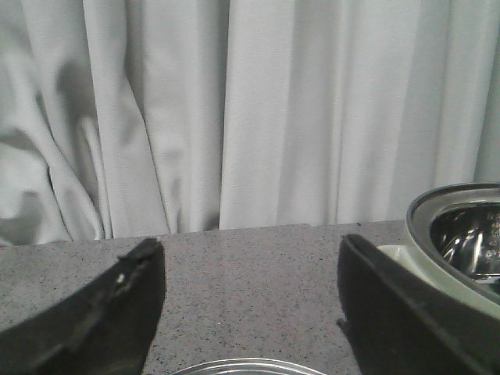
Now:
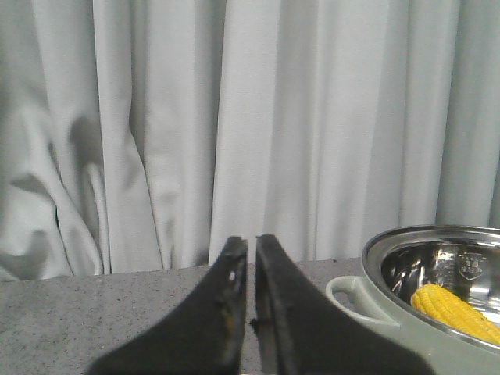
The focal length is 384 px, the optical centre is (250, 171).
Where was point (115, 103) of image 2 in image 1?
[106, 43]
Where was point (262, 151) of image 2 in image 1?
[279, 101]
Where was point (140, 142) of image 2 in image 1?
[138, 93]
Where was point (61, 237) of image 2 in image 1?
[55, 198]
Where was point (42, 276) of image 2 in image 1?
[37, 241]
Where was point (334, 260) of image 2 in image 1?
[358, 224]
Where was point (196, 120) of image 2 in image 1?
[201, 64]
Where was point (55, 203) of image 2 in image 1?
[46, 161]
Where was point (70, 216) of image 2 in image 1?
[64, 175]
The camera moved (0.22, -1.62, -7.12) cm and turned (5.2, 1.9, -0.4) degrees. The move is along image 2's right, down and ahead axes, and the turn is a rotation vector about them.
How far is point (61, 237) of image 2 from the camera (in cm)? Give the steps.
In image 1: (55, 198)
Lens distortion: small
With the camera's turn undone = (55, 198) rotated by (-5.2, -1.9, 0.4) degrees = (36, 233)
Disparity in x = 36 - 61 = -25 px
Pixels from centre = 36 - 250 = -214 px
Depth = (focal length · move right - pixels from centre · move ahead) / disparity = (384 · 0.22 - (-214) · (-7.12)) / (-25) = (84.48 - 1523.68) / (-25) = -1439.2 / (-25) = 57.6 cm
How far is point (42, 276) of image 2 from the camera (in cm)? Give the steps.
In image 1: (37, 241)
Lens distortion: small
With the camera's turn undone = (37, 241) rotated by (-5.2, -1.9, 0.4) degrees = (15, 278)
Disparity in x = 15 - 42 = -27 px
Pixels from centre = 15 - 250 = -235 px
Depth = (focal length · move right - pixels from centre · move ahead) / disparity = (384 · 0.22 - (-235) · (-7.12)) / (-27) = (84.48 - 1673.2) / (-27) = -1588.72 / (-27) = 58.8 cm
